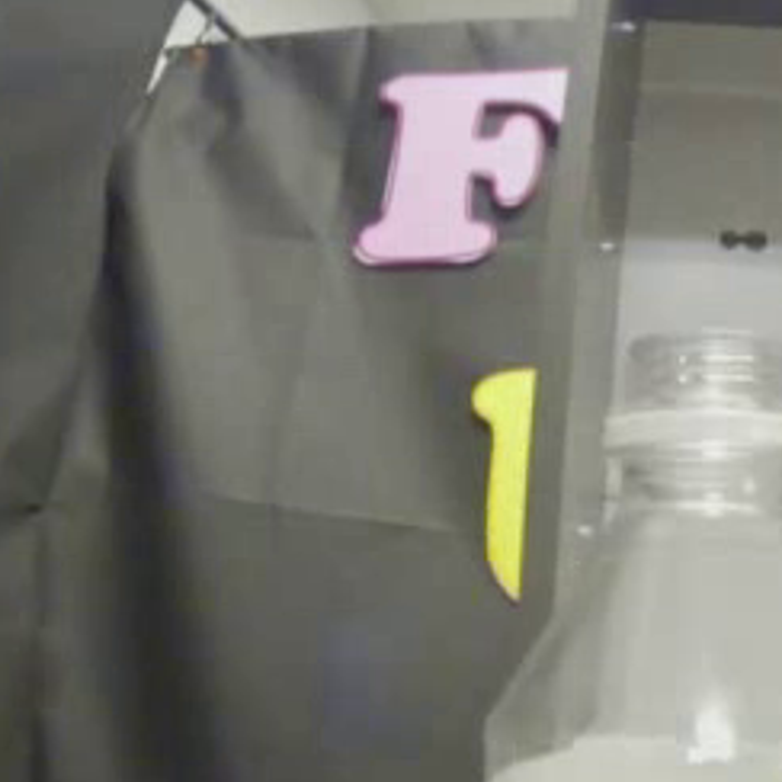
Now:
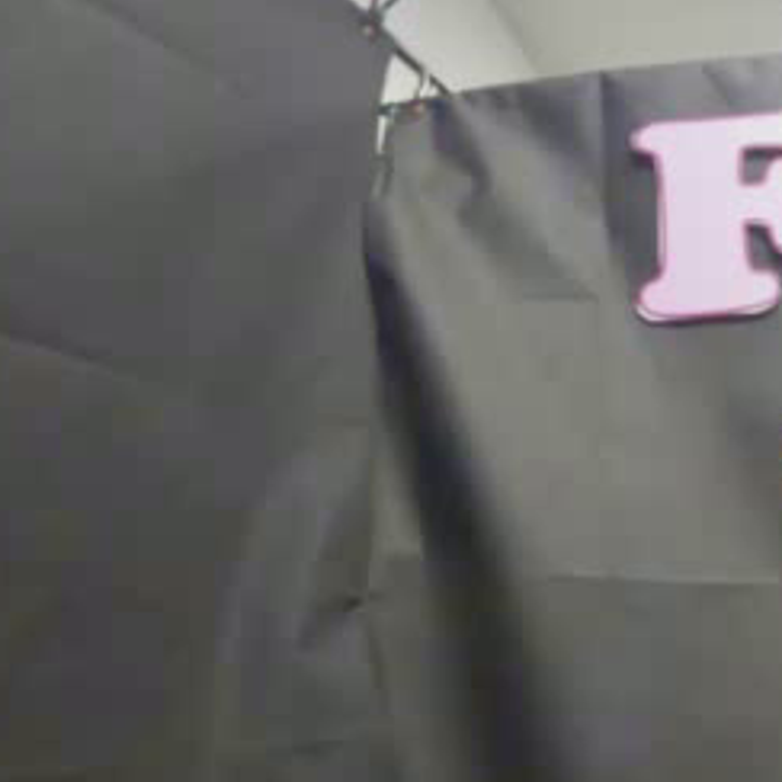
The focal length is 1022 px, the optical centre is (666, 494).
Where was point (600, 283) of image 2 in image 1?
[324, 225]
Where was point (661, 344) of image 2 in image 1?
[370, 286]
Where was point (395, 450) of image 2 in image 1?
[103, 370]
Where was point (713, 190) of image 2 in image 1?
[447, 142]
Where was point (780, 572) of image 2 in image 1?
[447, 517]
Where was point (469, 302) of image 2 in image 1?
[198, 235]
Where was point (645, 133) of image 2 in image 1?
[395, 84]
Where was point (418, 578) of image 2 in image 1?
[99, 493]
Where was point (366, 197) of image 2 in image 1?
[121, 128]
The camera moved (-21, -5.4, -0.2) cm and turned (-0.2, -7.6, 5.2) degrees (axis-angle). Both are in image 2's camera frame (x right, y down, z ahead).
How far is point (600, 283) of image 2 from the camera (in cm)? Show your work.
In image 1: (324, 225)
Lens distortion: too large to triangulate
Depth by eye ≈ 118.1 cm
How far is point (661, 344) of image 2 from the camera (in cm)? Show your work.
In image 1: (370, 286)
Lens distortion: too large to triangulate
Depth by eye ≈ 114.4 cm
